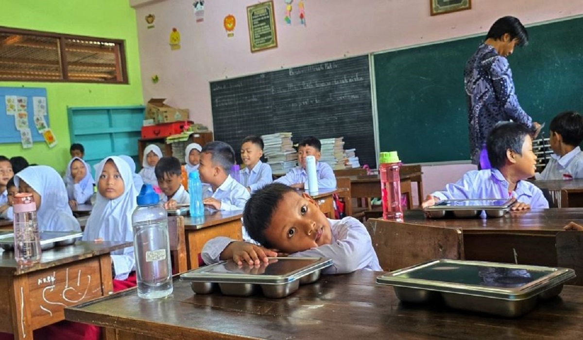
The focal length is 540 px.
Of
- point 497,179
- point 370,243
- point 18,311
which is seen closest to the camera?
point 370,243

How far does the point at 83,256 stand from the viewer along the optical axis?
6.59ft

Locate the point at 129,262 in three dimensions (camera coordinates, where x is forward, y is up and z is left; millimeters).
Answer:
(2477, -420, 737)

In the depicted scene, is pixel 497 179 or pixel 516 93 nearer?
pixel 497 179

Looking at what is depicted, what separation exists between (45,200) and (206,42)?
4.09 m

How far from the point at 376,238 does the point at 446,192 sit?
2.85ft

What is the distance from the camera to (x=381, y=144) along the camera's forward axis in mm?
5500

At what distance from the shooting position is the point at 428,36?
5098 millimetres

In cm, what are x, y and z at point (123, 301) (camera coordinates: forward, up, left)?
(117, -29, 36)

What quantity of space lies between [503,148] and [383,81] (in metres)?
3.20

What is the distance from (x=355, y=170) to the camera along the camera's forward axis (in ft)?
17.5

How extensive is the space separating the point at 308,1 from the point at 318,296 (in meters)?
5.21

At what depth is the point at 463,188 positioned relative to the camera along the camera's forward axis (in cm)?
245

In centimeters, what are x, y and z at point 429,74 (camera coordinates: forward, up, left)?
(514, 90, -131)

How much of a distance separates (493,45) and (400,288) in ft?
9.31

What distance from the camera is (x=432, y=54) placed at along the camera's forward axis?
16.7 feet

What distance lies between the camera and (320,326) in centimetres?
88

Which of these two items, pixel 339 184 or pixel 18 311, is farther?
pixel 339 184

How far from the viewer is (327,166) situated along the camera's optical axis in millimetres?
4770

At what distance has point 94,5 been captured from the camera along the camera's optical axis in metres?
6.93

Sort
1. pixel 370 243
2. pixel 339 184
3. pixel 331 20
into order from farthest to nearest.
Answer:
pixel 331 20
pixel 339 184
pixel 370 243

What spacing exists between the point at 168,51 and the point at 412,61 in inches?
133

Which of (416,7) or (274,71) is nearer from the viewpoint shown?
(416,7)
